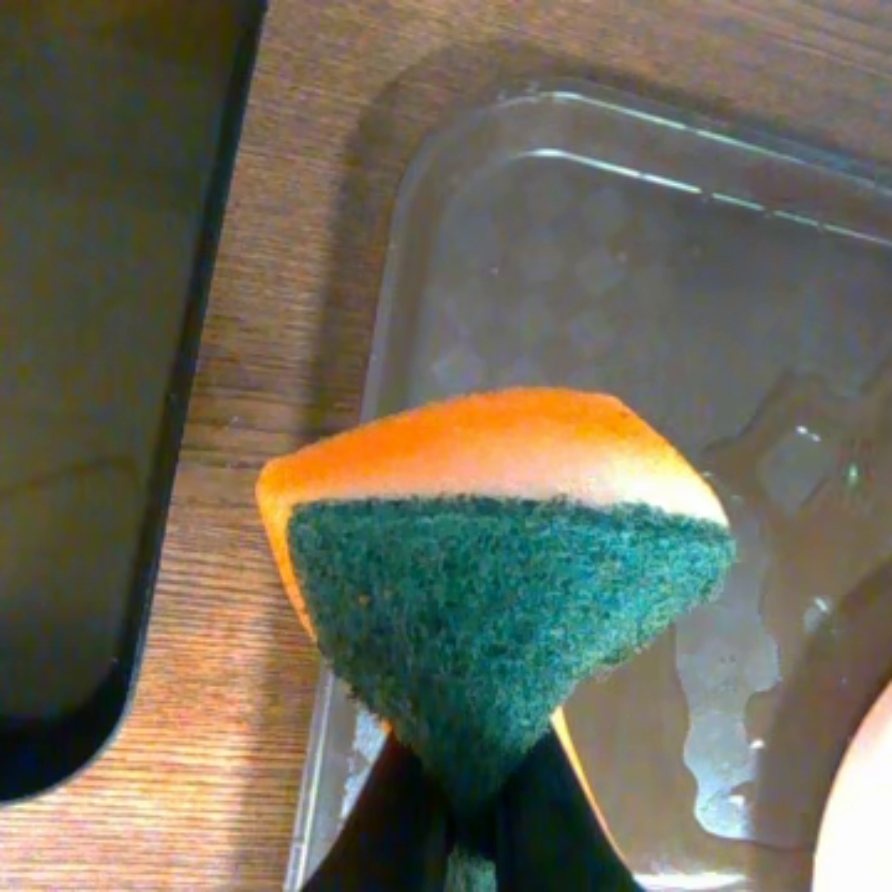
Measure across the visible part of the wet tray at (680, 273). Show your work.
Real size ≈ 21.1 cm
Edges: (816, 152), (816, 828)
Size in the image = 828 - 152 = 676 px
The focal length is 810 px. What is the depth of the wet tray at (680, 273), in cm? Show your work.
Distance from the camera = focal length * real size / size in the image = 810 * 21.1 / 676 = 25.3 cm
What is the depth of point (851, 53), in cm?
25.9
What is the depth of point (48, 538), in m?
0.191
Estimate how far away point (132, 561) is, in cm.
19.6
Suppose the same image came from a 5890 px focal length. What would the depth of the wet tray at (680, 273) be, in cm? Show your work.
Distance from the camera = focal length * real size / size in the image = 5890 * 21.1 / 676 = 183.8 cm
